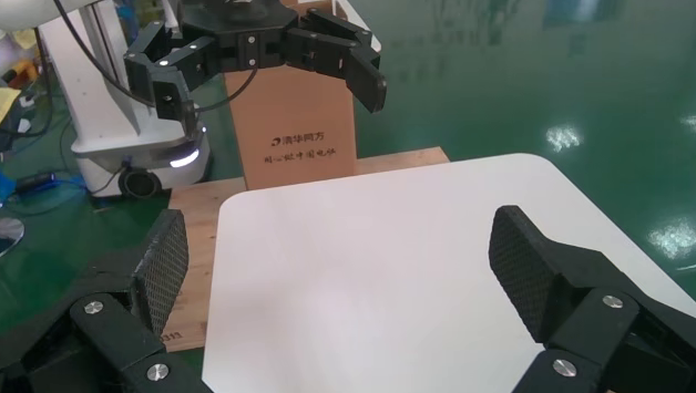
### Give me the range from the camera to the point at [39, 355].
8.8 centimeters

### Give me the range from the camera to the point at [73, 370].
9.3 centimeters

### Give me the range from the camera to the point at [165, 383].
7.7 centimeters

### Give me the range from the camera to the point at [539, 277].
12.5 centimeters

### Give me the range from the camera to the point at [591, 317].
9.6 centimeters

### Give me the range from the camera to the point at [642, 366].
10.1 centimeters

